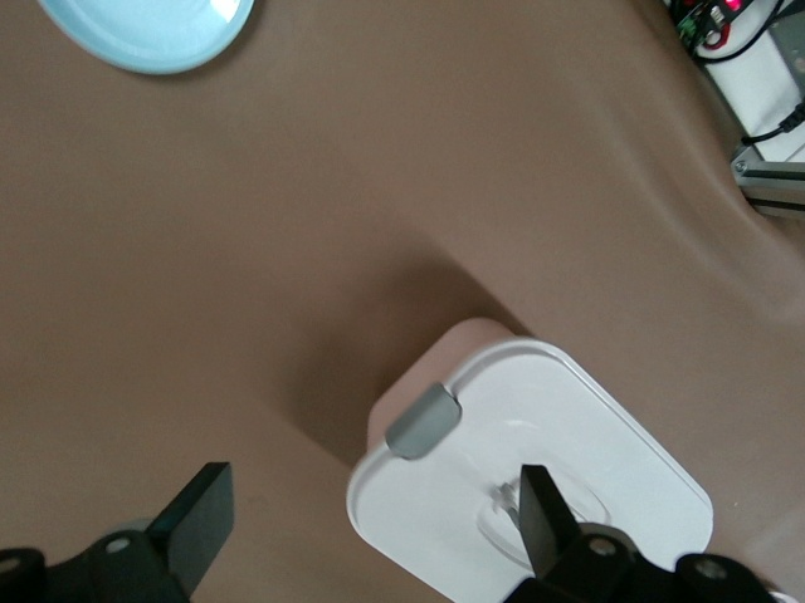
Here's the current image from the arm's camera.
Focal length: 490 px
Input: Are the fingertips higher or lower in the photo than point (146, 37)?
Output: lower
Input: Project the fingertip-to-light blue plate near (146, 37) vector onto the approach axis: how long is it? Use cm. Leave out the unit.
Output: 27.1
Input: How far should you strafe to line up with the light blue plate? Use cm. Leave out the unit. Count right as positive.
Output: -21.1
